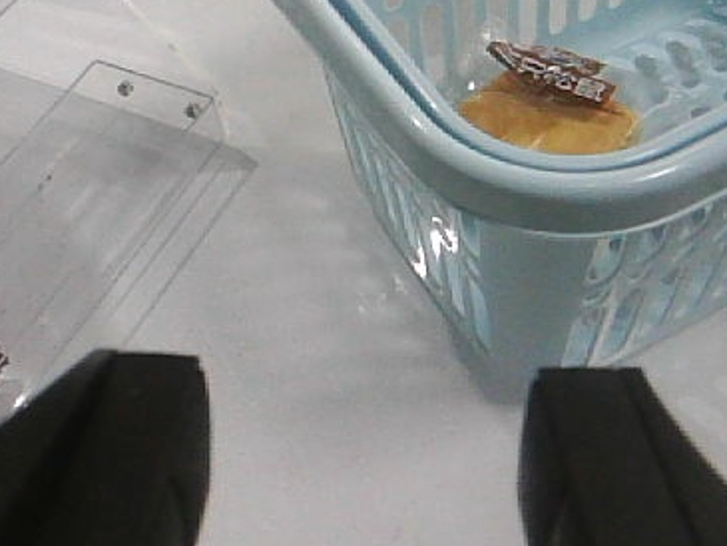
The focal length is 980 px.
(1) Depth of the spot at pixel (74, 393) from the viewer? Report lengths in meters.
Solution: 0.107m.
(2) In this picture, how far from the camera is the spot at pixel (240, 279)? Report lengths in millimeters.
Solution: I'd say 473mm.
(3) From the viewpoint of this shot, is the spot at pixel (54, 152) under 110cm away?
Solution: Yes
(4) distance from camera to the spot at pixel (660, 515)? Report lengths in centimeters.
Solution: Close to 9.1cm.
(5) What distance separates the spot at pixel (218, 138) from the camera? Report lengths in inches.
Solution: Estimated at 20.7in.
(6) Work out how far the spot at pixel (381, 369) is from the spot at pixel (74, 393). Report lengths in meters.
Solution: I'd say 0.335m.
